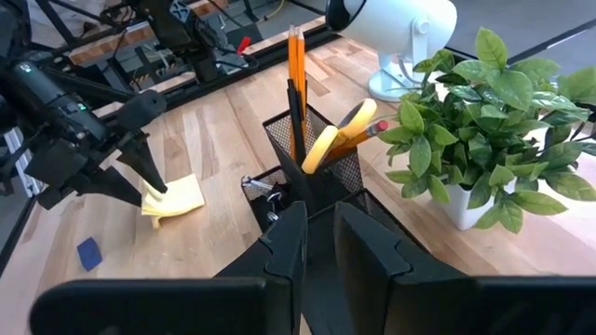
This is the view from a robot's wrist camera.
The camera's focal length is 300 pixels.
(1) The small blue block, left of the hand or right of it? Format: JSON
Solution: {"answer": "left"}
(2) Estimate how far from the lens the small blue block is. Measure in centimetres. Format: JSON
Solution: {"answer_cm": 39.1}
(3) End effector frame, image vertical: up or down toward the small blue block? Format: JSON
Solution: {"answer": "down"}
